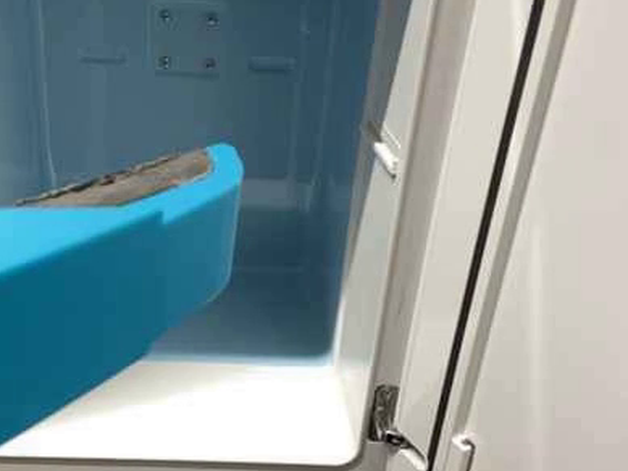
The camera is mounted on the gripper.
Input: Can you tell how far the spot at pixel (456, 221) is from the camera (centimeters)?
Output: 29.7 cm
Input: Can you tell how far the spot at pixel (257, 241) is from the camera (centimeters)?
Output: 47.9 cm
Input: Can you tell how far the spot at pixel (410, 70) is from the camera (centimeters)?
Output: 30.3 cm
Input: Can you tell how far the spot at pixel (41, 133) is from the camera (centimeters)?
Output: 40.7 cm
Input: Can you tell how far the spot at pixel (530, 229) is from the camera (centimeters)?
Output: 26.9 cm
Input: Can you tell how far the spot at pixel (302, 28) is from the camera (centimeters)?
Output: 42.3 cm
